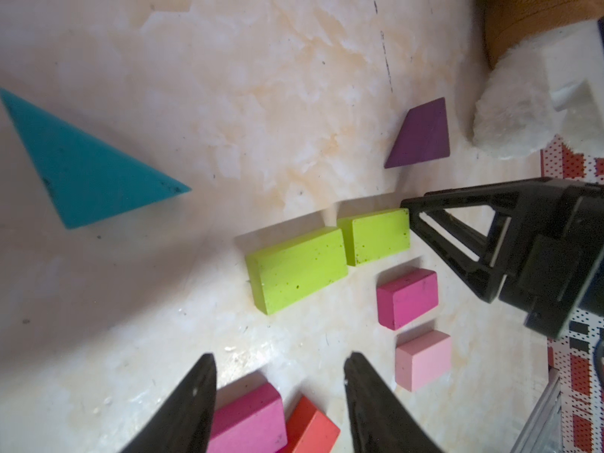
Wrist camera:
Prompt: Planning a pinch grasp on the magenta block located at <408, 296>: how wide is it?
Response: 3.2 cm.

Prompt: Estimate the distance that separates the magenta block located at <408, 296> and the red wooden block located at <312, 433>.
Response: 11.1 cm.

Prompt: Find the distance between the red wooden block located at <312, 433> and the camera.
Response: 15.1 cm.

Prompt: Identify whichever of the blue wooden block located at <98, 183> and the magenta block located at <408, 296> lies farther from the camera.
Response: The magenta block.

